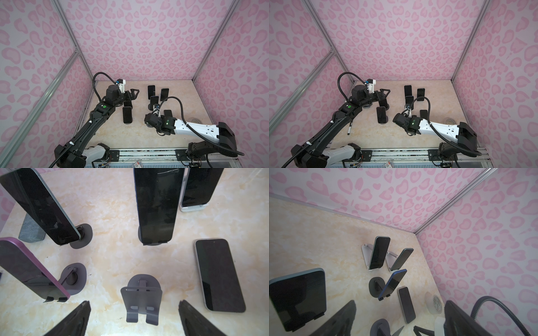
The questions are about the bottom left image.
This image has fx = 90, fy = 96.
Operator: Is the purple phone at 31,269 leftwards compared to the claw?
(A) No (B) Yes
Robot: B
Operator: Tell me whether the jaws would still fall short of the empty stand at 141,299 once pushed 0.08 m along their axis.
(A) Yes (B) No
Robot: B
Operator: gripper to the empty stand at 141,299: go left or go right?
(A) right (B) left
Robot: A
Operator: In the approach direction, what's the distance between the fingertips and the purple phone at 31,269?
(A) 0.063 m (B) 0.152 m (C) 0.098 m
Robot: A
